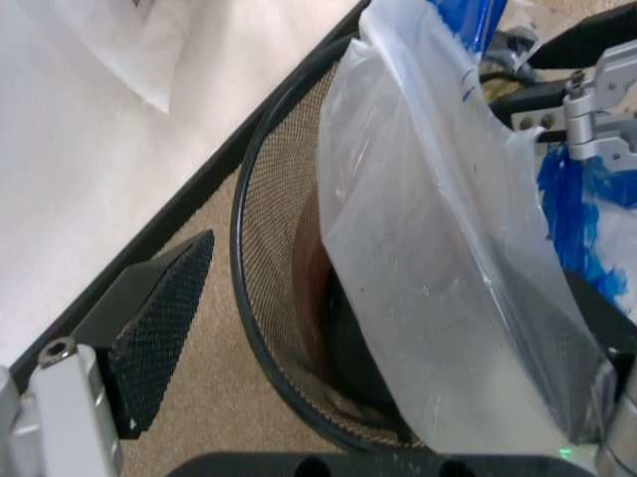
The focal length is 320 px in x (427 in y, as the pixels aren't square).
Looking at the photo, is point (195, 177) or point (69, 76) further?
point (195, 177)

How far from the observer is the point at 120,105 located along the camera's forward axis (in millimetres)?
389

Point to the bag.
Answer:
(449,278)

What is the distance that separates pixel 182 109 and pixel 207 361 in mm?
279

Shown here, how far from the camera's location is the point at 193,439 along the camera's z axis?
1.515ft

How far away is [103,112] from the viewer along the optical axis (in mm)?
379

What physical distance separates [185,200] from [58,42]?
24.0cm

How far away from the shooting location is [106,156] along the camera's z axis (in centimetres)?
41.2

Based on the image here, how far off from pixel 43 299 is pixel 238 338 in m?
0.29

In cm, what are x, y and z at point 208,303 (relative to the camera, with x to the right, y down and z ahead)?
(-17.2, 7.2, 51.3)

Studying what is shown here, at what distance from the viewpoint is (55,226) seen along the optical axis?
0.42 meters

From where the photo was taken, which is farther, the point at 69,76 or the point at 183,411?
the point at 183,411

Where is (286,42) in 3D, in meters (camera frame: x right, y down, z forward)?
(-0.046, -0.233, 0.495)

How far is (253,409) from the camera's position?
458 millimetres

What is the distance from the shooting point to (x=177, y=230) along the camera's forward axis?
1.826 ft

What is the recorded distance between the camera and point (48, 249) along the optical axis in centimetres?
43.0

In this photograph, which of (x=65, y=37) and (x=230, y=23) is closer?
(x=65, y=37)

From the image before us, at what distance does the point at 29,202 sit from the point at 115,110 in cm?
13.1
